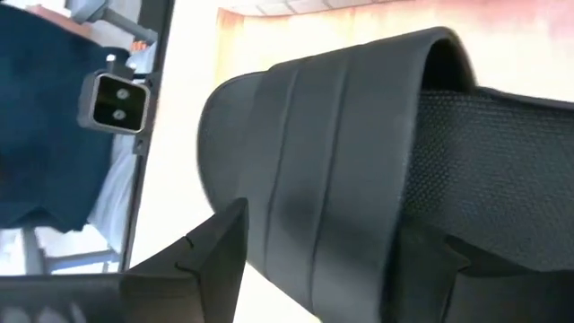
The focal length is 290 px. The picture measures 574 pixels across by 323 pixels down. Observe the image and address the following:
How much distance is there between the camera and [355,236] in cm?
8.9

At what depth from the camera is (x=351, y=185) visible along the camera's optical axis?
0.09 m

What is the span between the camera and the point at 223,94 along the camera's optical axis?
174 millimetres

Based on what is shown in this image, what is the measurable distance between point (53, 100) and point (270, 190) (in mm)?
661

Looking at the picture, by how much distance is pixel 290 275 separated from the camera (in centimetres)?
10.9

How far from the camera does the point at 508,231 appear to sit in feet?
0.31

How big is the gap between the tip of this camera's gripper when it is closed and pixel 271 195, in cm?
1.9

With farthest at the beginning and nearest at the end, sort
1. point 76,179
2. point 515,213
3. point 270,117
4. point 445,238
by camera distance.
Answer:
point 76,179 → point 270,117 → point 515,213 → point 445,238

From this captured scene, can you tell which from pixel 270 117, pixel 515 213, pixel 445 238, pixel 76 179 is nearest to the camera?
pixel 445 238

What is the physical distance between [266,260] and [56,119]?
2.151 ft

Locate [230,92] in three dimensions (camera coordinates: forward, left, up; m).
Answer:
(0.172, 0.033, 0.040)

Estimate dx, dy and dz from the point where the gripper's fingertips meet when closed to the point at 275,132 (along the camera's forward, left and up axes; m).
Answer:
(0.012, 0.015, 0.030)

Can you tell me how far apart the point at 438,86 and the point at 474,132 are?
0.02m

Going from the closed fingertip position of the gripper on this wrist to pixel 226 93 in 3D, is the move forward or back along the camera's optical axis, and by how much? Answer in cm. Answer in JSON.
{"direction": "forward", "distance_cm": 6.5}

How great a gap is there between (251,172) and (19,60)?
26.63 inches

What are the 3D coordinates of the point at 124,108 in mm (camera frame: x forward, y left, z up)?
(247, 138, 45)

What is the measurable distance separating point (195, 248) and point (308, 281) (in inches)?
1.96

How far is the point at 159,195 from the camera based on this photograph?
0.824 feet

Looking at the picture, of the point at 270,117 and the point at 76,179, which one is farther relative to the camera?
the point at 76,179

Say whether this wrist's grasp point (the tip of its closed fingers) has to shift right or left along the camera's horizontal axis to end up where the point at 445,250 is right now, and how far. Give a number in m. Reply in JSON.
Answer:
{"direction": "right", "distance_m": 0.026}

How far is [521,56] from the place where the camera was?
12.3 centimetres

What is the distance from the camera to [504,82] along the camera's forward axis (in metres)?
0.12

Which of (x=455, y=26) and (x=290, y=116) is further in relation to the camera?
(x=455, y=26)

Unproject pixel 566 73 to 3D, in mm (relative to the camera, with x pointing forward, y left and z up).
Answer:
(114, -111, 34)

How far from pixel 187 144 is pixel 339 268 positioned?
182mm

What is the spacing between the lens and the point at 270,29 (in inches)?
8.09

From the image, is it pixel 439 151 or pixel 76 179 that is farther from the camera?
pixel 76 179
